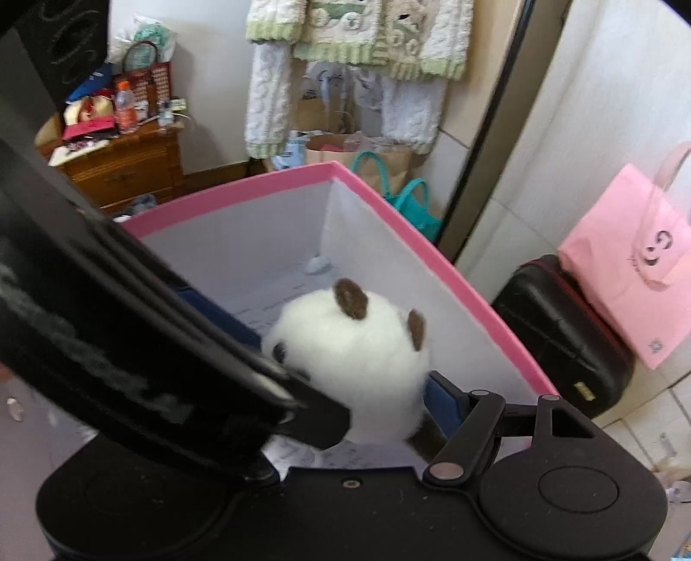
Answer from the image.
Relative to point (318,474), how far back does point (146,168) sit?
743 mm

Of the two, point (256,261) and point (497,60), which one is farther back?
point (497,60)

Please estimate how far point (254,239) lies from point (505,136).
882 mm

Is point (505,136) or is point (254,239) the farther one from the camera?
point (505,136)

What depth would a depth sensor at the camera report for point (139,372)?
45 mm

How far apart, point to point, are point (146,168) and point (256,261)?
908 mm

